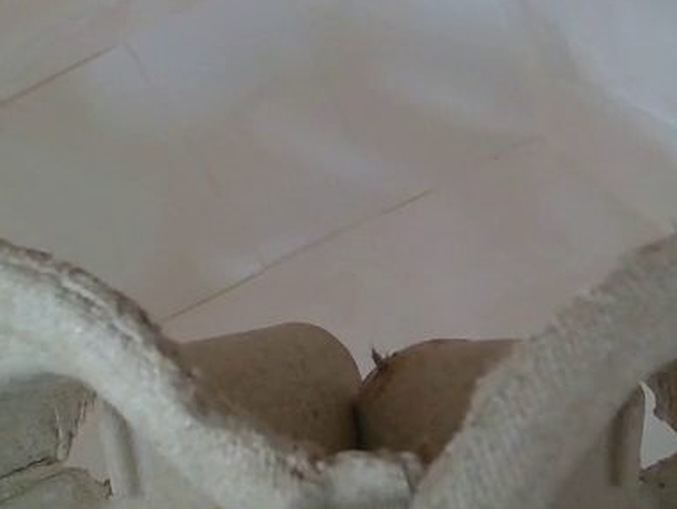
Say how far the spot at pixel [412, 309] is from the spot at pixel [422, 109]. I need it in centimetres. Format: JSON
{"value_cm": 10.2}

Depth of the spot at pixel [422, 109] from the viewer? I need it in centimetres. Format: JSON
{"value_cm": 34.9}

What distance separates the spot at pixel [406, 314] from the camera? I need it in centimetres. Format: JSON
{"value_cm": 32.8}

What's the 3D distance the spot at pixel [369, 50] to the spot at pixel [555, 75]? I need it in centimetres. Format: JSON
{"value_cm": 9.3}

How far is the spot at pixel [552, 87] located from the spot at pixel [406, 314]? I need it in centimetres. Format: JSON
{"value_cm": 13.3}

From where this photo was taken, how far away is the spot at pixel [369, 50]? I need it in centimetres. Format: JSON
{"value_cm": 34.4}

